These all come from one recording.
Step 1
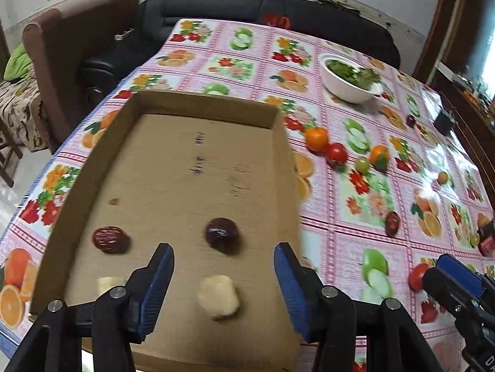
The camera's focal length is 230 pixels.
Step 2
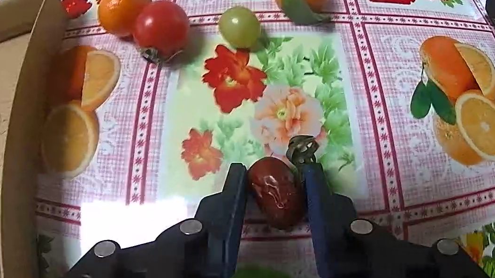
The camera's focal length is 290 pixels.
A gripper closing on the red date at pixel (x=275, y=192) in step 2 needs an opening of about 0.8 inches.
